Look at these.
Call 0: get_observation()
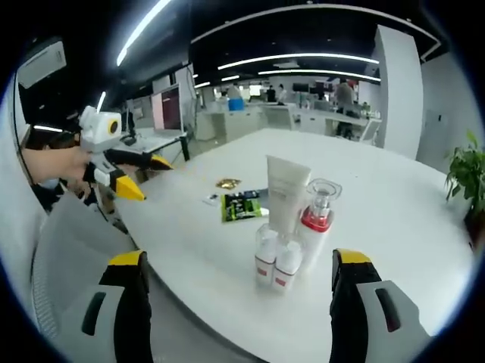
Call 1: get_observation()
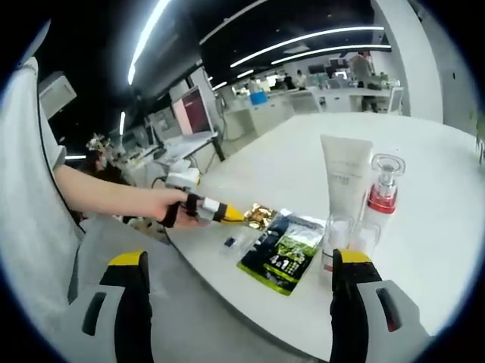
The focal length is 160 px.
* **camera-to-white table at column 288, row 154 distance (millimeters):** 581
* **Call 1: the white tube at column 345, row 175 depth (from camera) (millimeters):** 143
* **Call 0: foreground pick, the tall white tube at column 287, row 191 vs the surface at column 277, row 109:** tall white tube at column 287, row 191
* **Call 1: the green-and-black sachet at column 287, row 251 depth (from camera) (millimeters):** 251
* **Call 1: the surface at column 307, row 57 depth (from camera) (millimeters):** 3268
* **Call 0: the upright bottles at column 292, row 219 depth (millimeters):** 194
